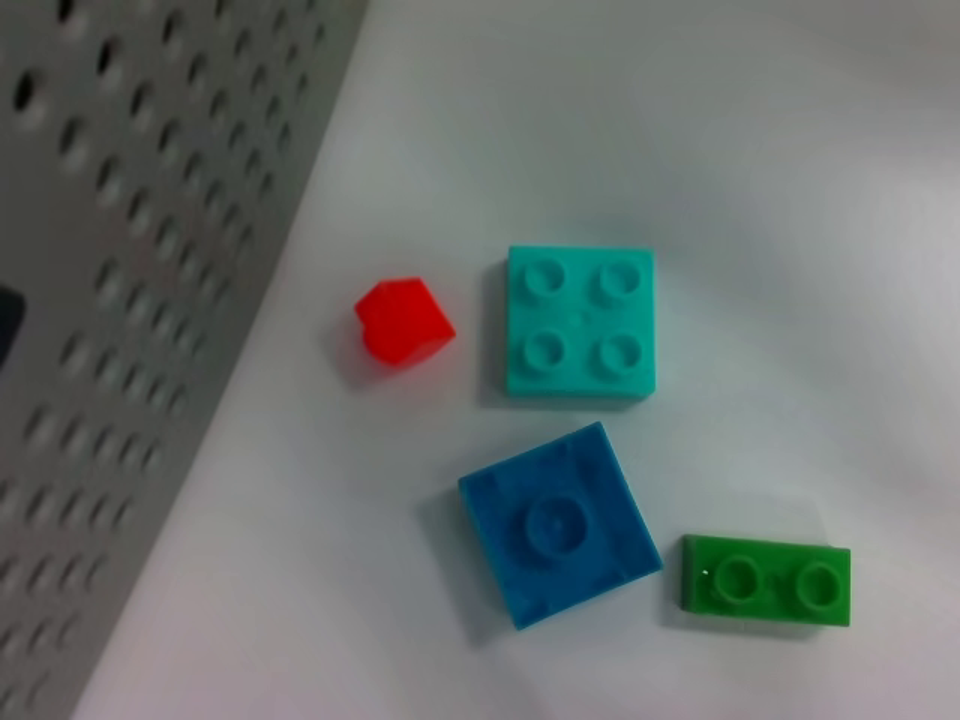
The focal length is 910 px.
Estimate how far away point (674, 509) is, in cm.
19.5
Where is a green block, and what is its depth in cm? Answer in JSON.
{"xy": [735, 578], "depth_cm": 18.3}
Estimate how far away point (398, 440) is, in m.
0.197
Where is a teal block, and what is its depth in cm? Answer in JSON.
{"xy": [578, 300], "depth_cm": 19.3}
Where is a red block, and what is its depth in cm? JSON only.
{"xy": [405, 323], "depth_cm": 18.9}
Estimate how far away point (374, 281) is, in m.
0.203
